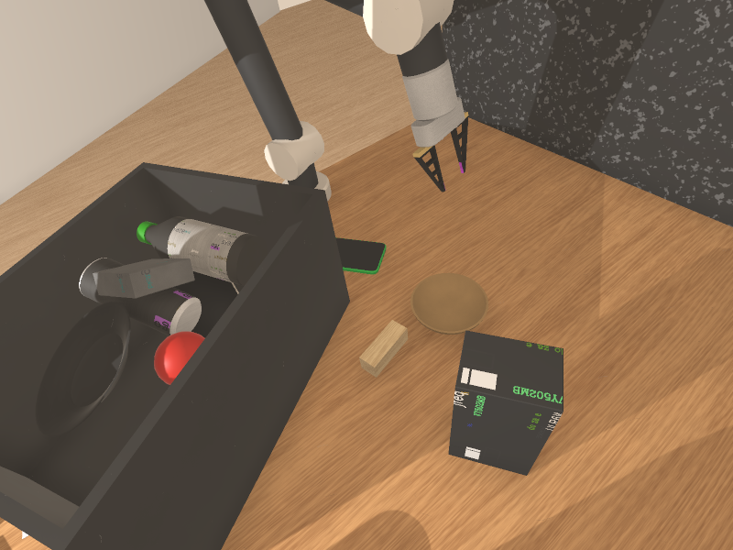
What's the camera's distance to point (x=687, y=374)? -> 52.3 centimetres
Give me the direct distance from the box at (x=144, y=277) to the block at (x=384, y=348). -> 30.9 centimetres
Say how far point (x=322, y=244) is from point (x=636, y=55). -> 60.2 centimetres
Please determine how far apart point (x=687, y=374) and the bottle at (x=206, y=247) are. -> 62.8 centimetres
please estimate depth for the box at (x=144, y=277) -> 44.0 centimetres
How far does the block at (x=384, y=348) lie from the point of view of this shot? -> 56.6 centimetres
